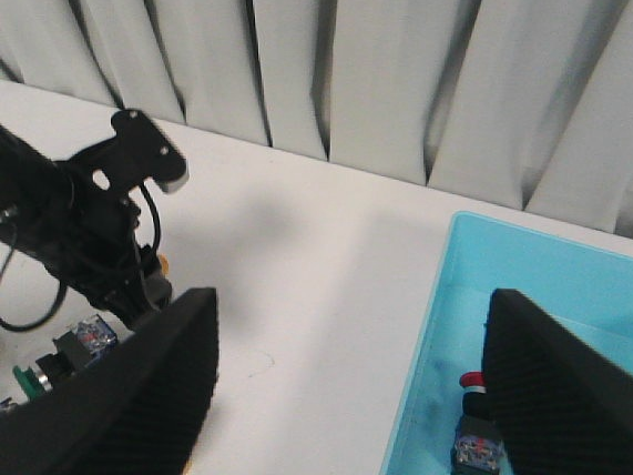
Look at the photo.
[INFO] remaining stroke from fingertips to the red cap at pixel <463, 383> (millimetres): 274
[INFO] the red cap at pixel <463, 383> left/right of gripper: right
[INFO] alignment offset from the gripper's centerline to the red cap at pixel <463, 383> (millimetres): 92 right; 236 down
